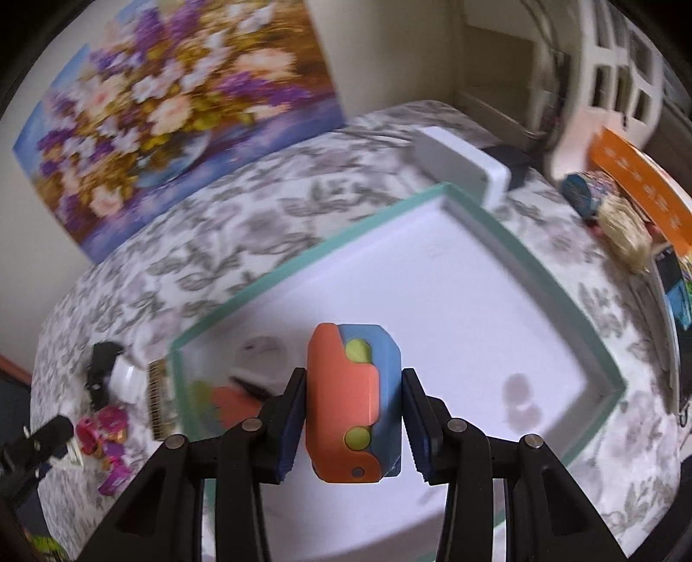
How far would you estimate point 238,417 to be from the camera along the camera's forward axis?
162 mm

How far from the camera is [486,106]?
0.322 metres

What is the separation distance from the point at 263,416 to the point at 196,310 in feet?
0.676

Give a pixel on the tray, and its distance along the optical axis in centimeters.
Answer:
(329, 249), 21.1 centimeters

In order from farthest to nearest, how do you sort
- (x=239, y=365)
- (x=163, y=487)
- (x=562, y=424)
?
(x=239, y=365)
(x=562, y=424)
(x=163, y=487)

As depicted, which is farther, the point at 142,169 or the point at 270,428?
the point at 142,169

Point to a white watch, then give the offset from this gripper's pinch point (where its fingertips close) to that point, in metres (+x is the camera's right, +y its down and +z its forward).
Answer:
[259,347], offset (-0.072, -0.002, 0.068)

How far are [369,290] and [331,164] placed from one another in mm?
192

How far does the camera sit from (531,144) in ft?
0.894

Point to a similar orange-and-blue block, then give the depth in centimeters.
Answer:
[235, 403], 16.7 centimeters

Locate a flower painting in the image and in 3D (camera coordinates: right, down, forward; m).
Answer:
[173,108], at (-0.259, -0.286, 0.241)

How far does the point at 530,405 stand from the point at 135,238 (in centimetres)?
59.1

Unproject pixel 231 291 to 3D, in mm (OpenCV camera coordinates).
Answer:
(-116, -12, 241)

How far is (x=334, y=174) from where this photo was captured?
0.951 feet

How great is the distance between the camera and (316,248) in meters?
0.205

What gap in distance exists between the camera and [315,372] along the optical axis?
10.5cm

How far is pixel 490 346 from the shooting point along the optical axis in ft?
0.554

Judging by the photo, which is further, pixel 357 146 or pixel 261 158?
pixel 261 158

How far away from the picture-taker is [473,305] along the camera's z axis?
185 millimetres

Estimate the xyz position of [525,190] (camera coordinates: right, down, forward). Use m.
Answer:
(0.196, -0.128, 0.230)

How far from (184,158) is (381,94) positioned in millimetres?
351

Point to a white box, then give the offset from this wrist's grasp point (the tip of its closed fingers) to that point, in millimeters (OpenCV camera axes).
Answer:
(460, 164), offset (101, -167, 79)
